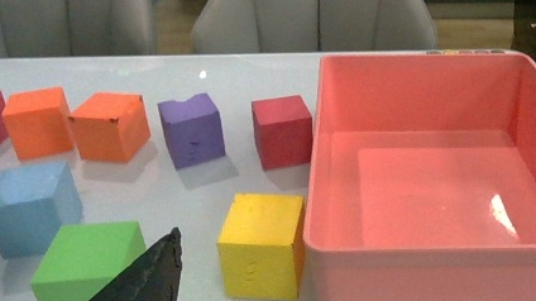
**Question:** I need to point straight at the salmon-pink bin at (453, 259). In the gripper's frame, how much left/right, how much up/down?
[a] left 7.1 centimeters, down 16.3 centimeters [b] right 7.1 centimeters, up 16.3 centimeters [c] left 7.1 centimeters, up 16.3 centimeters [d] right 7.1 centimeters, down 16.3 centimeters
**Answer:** [d] right 7.1 centimeters, down 16.3 centimeters

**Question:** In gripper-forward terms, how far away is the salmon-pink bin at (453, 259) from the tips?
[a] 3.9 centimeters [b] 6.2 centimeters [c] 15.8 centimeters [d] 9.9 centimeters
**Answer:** [c] 15.8 centimeters

